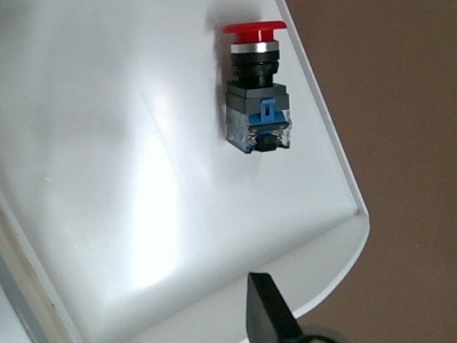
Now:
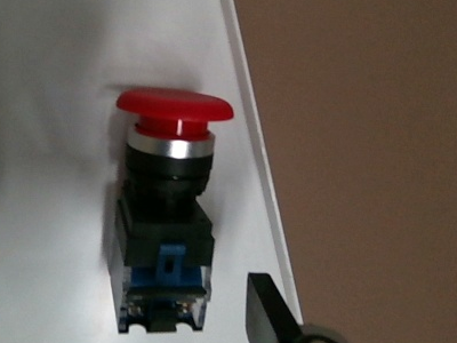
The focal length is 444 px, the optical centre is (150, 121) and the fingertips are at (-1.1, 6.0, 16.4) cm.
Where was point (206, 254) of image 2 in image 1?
[285, 103]
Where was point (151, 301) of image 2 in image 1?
[260, 133]
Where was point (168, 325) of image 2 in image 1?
[271, 145]
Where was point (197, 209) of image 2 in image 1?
[274, 83]
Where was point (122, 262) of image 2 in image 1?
[242, 114]
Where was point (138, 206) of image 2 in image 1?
[245, 82]
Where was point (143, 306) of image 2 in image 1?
[256, 138]
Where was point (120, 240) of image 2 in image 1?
[236, 107]
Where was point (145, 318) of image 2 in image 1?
[258, 145]
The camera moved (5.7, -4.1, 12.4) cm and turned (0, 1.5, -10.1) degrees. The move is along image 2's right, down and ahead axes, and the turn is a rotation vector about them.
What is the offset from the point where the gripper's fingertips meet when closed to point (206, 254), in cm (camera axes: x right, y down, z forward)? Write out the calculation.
Match in image 1: (285, 103)
Lens distortion: small
Corrected for the turn = (285, 103) rotated by (0, -1.5, 10.1) degrees = (274, 126)
Disparity in y = 126 - 254 = -128 px
Pixels from centre = 126 - 121 = 5 px
Depth = (focal length × move down - pixels from centre × move ahead) / disparity = (444 × (-4.1) - 5 × 12.4) / (-128) = (-1820.4 - 62) / (-128) = -1882.4 / (-128) = 14.7 cm
Right of the camera = (x - centre x) × depth / focal length = (206 - 150) × 14.7 / 444 = 1.9 cm
Down from the camera = (y - centre y) × depth / focal length = (254 - 121) × 14.7 / 444 = 4.4 cm
From the fingertips = (right, down, depth) - fingertips = (1.9, 4.4, 14.7) - (-1.1, 6.0, 16.4) = (3.0, -1.6, -1.7) cm
Between the fingers? maybe
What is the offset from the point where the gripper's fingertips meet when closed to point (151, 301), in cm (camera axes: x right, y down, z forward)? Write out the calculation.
Match in image 1: (260, 133)
Lens distortion: small
Corrected for the turn = (260, 133) rotated by (0, -1.5, 10.1) degrees = (244, 151)
Disparity in y = 151 - 301 = -150 px
Pixels from centre = 151 - 121 = 30 px
Depth = (focal length × move down - pixels from centre × move ahead) / disparity = (444 × (-4.1) - 30 × 12.4) / (-150) = (-1820.4 - 372) / (-150) = -2192.4 / (-150) = 14.6 cm
Right of the camera = (x - centre x) × depth / focal length = (151 - 150) × 14.6 / 444 = 0.0 cm
Down from the camera = (y - centre y) × depth / focal length = (301 - 121) × 14.6 / 444 = 5.9 cm
From the fingertips = (right, down, depth) - fingertips = (0.0, 5.9, 14.6) - (-1.1, 6.0, 16.4) = (1.1, -0.1, -1.8) cm
Between the fingers? yes
